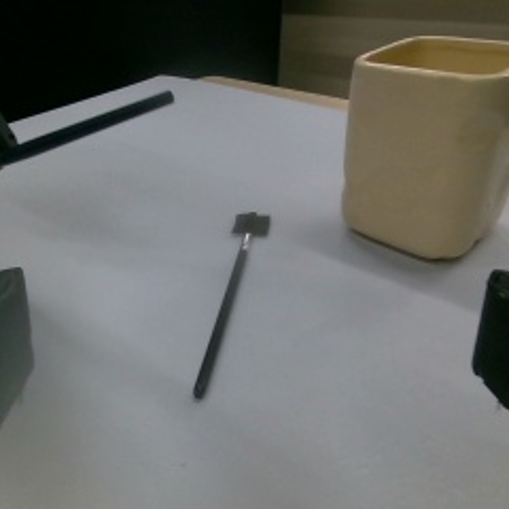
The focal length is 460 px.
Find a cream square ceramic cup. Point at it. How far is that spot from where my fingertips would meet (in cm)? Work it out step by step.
Where the fingertips would meet: pixel (245, 279), depth ≈ 11.2 cm
Cream square ceramic cup: pixel (446, 90), depth ≈ 21.9 cm
Forward = object depth - fingertip depth = 21.9 - 11.2 = 10.7 cm
Right of the fingertips ≈ 10.5 cm
Down from the fingertips ≈ -8.4 cm
Distance = √(forward² + right² + down²) = √(10.7² + 10.5² + (-8.4)²) = 17.2 cm
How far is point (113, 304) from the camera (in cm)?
27.0
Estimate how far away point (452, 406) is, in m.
0.195
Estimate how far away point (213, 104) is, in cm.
56.3
